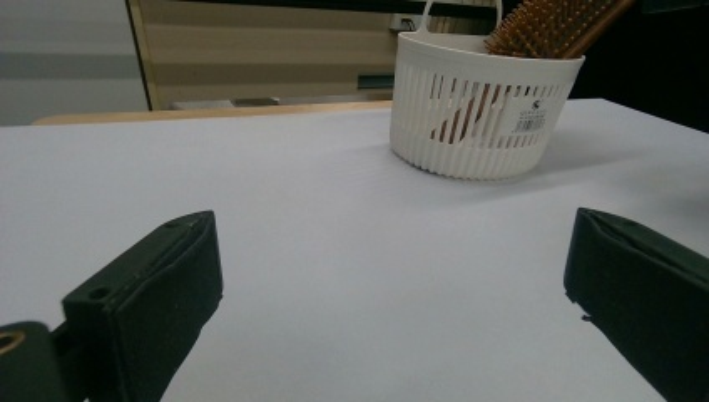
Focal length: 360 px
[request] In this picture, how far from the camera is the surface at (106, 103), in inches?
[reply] It's 46.3 in away.
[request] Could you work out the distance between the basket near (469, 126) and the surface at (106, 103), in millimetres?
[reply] Roughly 1300 mm in a straight line.
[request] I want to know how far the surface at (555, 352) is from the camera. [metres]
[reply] It's 0.166 m away.
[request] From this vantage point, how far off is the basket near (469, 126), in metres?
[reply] About 0.279 m.
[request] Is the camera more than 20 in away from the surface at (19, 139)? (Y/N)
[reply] N.
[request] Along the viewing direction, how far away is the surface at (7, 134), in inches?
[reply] I'd estimate 12.2 in.
